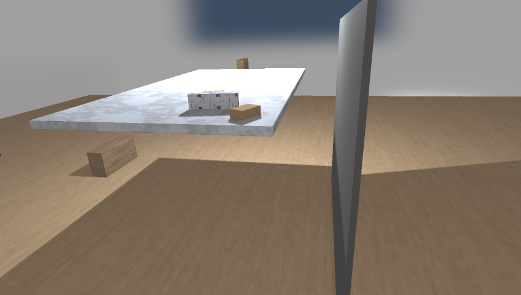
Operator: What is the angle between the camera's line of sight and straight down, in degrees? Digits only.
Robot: 69
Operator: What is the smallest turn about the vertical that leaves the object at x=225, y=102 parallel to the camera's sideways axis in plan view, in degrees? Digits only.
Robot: 2
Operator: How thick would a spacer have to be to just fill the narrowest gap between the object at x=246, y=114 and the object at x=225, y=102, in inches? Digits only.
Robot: 2.6
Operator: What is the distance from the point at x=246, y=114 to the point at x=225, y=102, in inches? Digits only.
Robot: 6.5
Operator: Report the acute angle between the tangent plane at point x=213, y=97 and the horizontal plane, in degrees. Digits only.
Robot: 89
